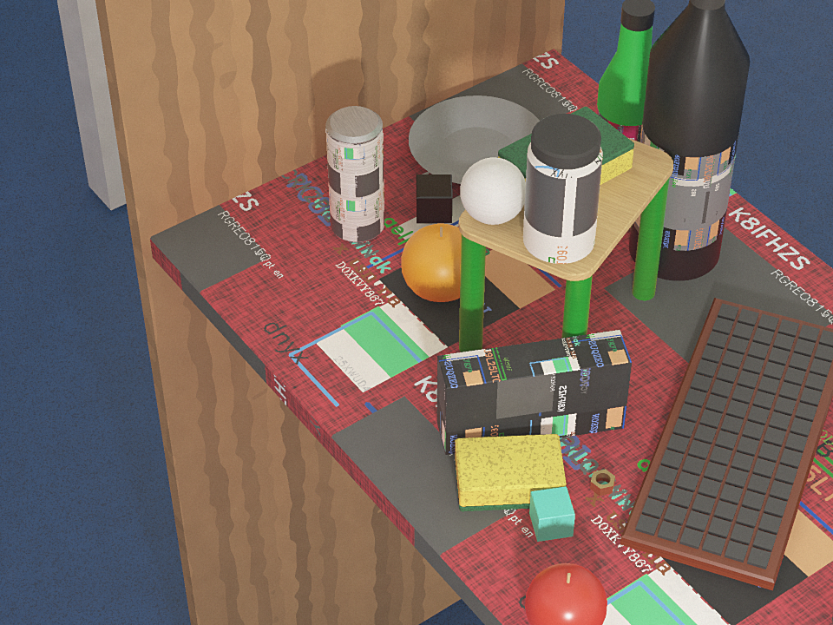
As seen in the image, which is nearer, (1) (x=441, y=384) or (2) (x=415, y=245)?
(1) (x=441, y=384)

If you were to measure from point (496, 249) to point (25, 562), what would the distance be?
1.343m

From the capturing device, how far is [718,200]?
171.7cm

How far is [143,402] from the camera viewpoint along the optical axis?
9.541ft

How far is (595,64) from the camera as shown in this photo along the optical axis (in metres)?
3.499

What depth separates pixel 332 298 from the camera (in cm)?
176.2

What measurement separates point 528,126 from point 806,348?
39.6 centimetres

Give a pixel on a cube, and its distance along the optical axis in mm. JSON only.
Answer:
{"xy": [434, 199], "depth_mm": 1810}

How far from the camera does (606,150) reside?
1619 millimetres

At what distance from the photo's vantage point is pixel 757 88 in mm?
3449

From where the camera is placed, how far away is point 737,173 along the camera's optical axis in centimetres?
328.3

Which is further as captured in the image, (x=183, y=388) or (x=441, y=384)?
(x=183, y=388)

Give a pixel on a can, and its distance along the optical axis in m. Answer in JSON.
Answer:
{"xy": [356, 174], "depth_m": 1.747}

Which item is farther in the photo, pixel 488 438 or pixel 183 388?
pixel 183 388

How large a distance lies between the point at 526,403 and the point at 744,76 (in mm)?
344

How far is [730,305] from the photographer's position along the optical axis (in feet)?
5.675

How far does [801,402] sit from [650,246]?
0.647 ft

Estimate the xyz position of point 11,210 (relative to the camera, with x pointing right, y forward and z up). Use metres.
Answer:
(-0.699, 3.219, 0.176)

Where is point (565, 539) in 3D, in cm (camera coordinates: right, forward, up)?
(12.5, 156.2, -19.0)
